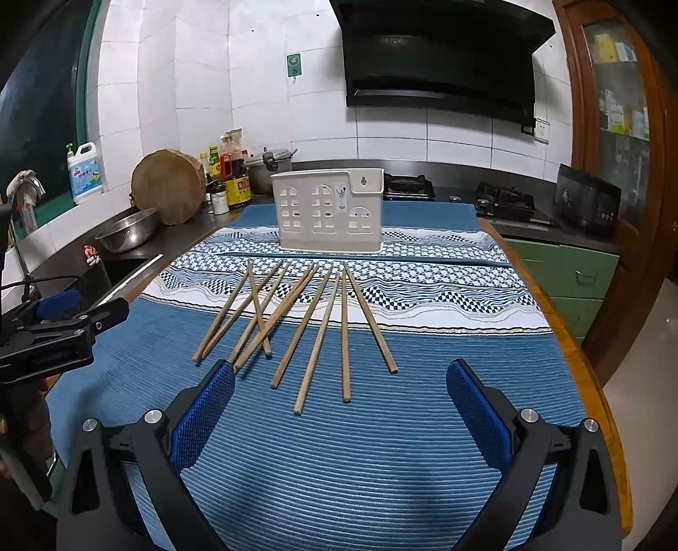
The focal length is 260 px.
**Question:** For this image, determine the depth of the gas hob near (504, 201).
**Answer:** 83.1 cm.

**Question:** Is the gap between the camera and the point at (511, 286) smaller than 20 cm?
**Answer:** No.

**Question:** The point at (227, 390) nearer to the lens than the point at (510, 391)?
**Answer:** Yes.

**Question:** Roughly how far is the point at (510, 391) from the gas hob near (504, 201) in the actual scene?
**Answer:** 90.8 cm.

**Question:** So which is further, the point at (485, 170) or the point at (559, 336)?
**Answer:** The point at (485, 170).

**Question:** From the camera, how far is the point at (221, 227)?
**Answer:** 74.1 cm.

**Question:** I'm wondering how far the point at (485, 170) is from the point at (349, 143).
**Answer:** 66.6 cm.

